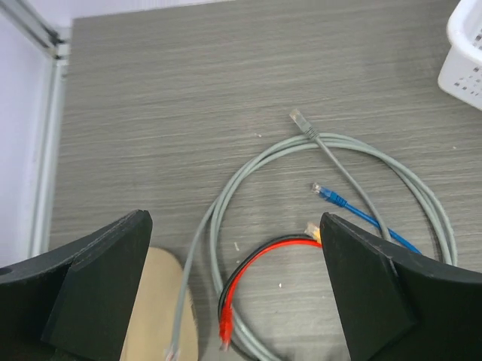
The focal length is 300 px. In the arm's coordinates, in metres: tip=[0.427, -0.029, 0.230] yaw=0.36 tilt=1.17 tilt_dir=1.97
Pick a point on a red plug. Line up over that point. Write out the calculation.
Red plug: pixel (227, 326)
Where the gripper would land: (253, 248)
Gap right in the picture ≈ -0.029 m
Gap up in the picture ≈ -0.083 m
Picture right, in the arm's axes = (cos(yaw), sin(yaw)) = (cos(0.36), sin(0.36)) = (0.936, 0.352)
Picture up, in the arm's axes = (-sin(yaw), cos(yaw)) = (-0.352, 0.936)
Move = gap right * picture right + gap up * picture up = -0.029 * (0.936, 0.352) + (-0.083) * (-0.352, 0.936) = (0.002, -0.088) m
Goal = tip + move = (0.427, -0.029) + (0.002, -0.088) = (0.429, -0.117) m
Distance to move = sqrt(0.002^2 + (-0.088)^2) = 0.088 m
Lined up to begin with (within 0.02 m)? 0.088 >= 0.02, so no
